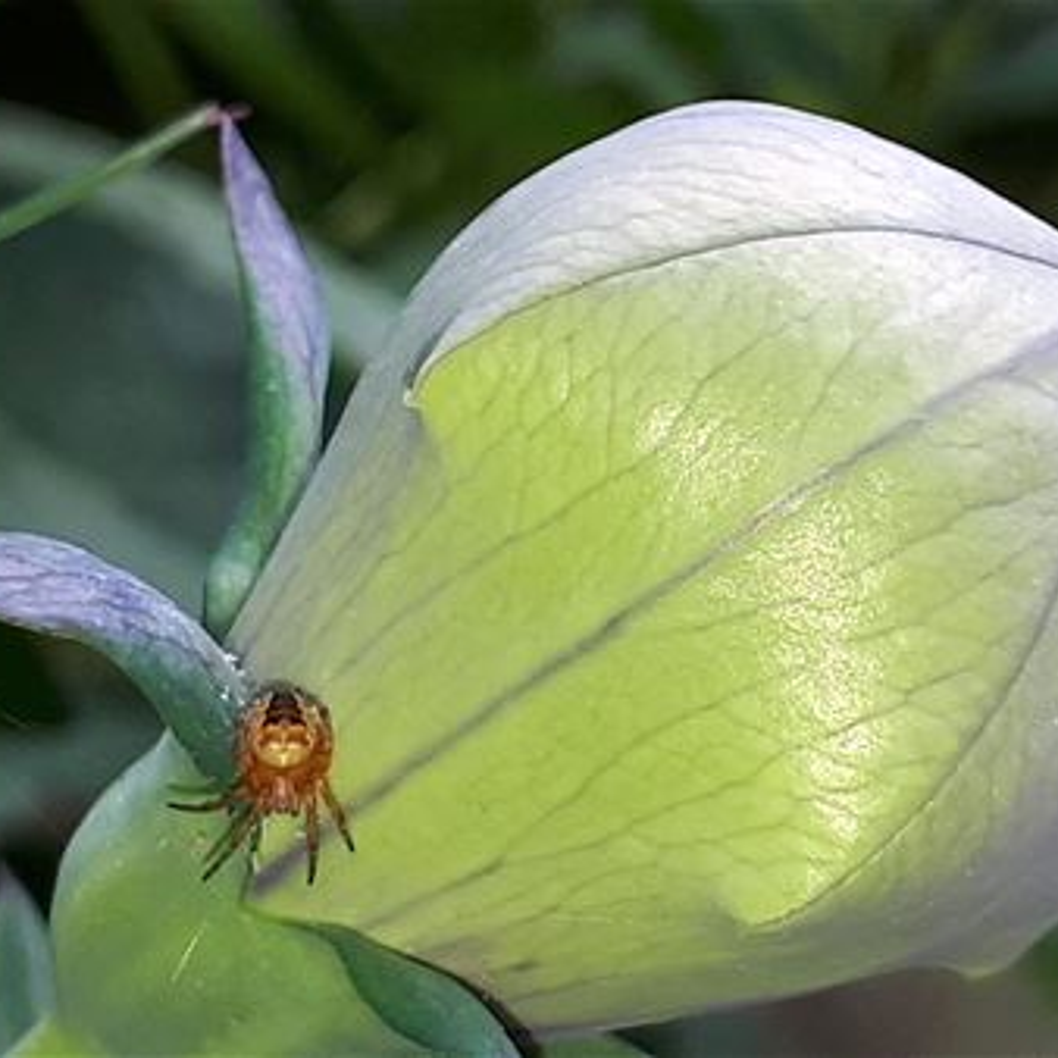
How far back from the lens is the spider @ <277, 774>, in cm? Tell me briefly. From where the picture was taken, the spider @ <277, 774> is about 13.4 cm away.
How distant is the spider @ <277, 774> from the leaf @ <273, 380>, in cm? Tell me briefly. The distance from the leaf @ <273, 380> to the spider @ <277, 774> is 1.8 cm.
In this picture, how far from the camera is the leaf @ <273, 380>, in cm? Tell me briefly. From where the picture was taken, the leaf @ <273, 380> is about 14.6 cm away.
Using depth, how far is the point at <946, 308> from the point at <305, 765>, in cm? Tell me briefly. Between the point at <946, 308> and the point at <305, 765>, the distance is 2.5 cm.
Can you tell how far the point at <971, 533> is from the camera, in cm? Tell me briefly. Relative to the camera, the point at <971, 533> sits at a depth of 13.0 cm.
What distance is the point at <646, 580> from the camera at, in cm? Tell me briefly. From where the picture was taken, the point at <646, 580> is about 13.0 cm away.
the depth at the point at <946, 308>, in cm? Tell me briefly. Relative to the camera, the point at <946, 308> sits at a depth of 13.1 cm.
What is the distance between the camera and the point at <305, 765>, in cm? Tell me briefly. In this image, the depth of the point at <305, 765> is roughly 13.5 cm.
